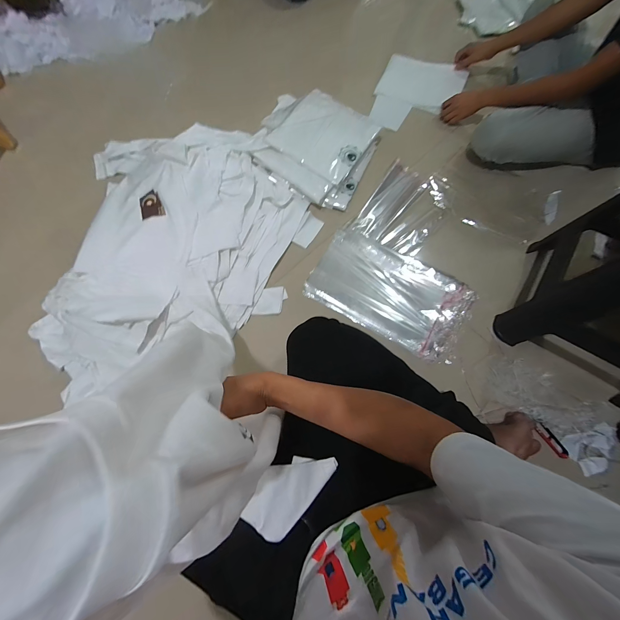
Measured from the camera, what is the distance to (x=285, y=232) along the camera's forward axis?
0.815m

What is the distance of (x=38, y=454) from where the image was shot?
0.111 meters

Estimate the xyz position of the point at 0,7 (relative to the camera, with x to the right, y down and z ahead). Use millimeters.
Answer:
(-1215, -1187, 1092)

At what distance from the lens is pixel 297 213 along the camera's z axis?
838 millimetres

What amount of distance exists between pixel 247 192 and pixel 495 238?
741 mm

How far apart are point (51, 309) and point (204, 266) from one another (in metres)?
0.377

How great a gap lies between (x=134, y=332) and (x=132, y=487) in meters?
0.611

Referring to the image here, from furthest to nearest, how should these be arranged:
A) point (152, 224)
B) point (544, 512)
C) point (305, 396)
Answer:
point (152, 224) → point (305, 396) → point (544, 512)

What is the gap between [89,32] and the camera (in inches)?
44.12

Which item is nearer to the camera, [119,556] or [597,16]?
[119,556]

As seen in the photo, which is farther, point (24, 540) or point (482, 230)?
point (482, 230)

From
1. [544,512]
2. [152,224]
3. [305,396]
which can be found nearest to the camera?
[544,512]

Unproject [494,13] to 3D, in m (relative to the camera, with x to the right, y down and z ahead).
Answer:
(0.786, -1.262, 1.185)

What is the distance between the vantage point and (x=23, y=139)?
966 mm

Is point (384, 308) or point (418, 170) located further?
point (418, 170)

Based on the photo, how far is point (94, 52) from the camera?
110.5 cm

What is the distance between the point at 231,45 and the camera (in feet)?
4.073

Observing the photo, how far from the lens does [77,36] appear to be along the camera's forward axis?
1.108m

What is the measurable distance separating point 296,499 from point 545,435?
591 mm

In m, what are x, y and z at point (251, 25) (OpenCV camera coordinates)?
(-0.267, -1.298, 1.268)

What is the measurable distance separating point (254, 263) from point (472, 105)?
0.850m

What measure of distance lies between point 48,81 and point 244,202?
1037 mm

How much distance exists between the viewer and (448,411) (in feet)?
1.904
